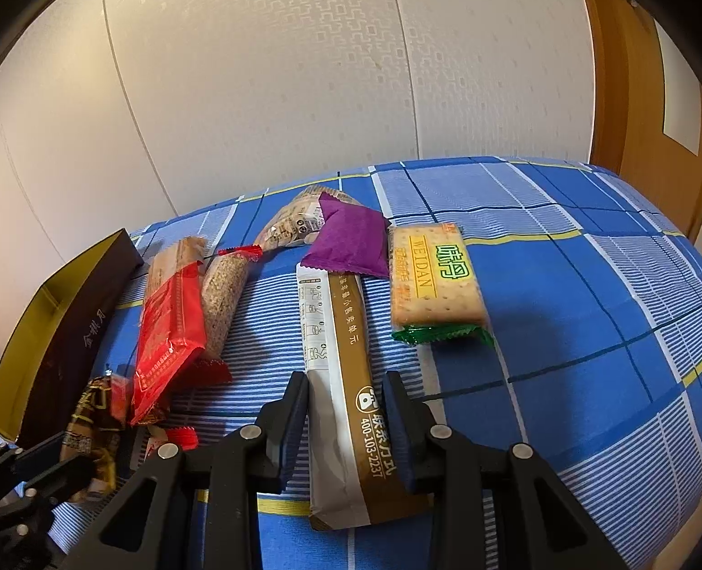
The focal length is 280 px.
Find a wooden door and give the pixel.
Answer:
[645, 101]

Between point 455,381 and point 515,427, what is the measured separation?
38 mm

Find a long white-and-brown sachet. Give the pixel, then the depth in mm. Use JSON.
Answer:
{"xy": [345, 395], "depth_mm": 112}

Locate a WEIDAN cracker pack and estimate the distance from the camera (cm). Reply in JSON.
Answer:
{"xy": [434, 282], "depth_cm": 14.5}

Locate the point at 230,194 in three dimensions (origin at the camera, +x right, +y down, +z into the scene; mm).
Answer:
(-182, -141, 382)

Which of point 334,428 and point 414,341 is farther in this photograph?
point 414,341

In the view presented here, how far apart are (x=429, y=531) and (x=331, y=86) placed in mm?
419

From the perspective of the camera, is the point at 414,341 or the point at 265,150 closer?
the point at 414,341

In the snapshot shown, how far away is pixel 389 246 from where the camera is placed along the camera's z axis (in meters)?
0.181

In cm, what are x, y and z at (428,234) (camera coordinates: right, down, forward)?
(5.1, -3.4, 17.8)

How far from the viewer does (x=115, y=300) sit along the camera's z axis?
0.714 ft

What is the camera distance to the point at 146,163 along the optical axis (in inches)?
12.61

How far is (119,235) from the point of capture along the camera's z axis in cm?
23.4

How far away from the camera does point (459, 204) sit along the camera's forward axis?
235 mm

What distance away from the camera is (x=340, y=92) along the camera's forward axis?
30.0 centimetres

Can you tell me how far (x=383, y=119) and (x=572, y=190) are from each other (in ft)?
0.847

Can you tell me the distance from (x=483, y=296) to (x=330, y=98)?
0.311 m

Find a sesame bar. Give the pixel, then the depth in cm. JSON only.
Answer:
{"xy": [223, 296], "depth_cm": 16.8}

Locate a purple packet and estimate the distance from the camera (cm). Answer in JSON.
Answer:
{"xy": [350, 241], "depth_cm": 17.3}

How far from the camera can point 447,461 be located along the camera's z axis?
6.2 centimetres

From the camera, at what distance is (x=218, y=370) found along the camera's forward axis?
0.135 m

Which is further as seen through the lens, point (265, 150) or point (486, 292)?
point (265, 150)
